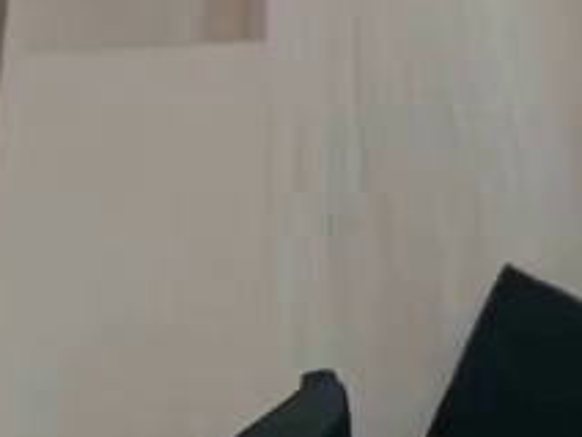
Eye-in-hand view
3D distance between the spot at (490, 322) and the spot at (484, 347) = 0.4 cm
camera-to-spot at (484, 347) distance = 11.0 cm
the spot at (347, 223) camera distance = 13.7 cm
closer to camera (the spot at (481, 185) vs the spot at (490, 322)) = the spot at (490, 322)
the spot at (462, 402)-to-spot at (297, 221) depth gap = 3.1 cm
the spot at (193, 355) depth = 13.1 cm
